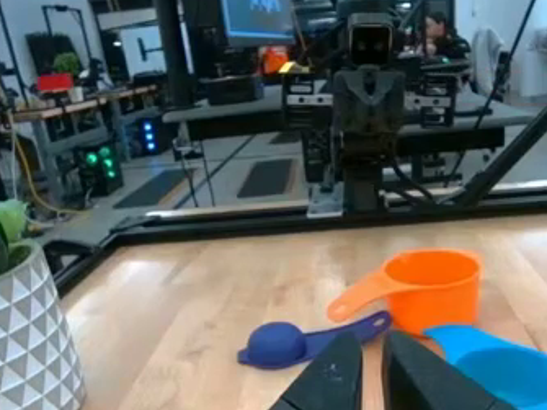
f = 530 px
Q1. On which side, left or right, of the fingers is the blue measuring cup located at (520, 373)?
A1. Confirmed: right.

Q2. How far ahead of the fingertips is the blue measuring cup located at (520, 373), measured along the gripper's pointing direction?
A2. 20.8 centimetres ahead.

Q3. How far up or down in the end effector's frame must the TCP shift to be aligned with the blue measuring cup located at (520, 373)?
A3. You'd move 12.6 centimetres down.

